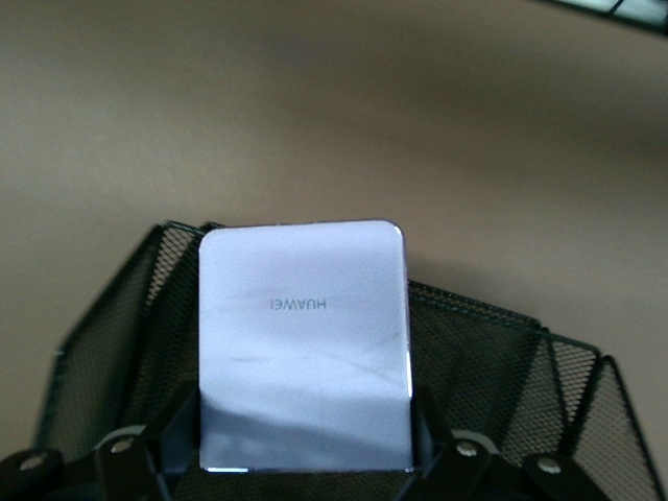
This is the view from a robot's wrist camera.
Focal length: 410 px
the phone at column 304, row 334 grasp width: 7.4 centimeters.
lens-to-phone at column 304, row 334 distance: 13.8 centimeters.
